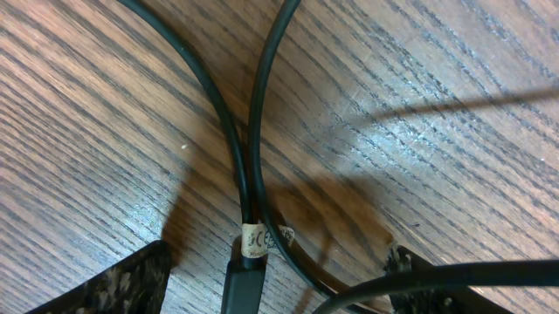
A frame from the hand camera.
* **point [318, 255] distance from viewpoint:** 97 mm.
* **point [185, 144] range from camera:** 88 mm.
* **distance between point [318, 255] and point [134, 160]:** 68 mm.
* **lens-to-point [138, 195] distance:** 92 mm.
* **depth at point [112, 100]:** 84 mm.
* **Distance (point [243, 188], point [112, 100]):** 47 mm.
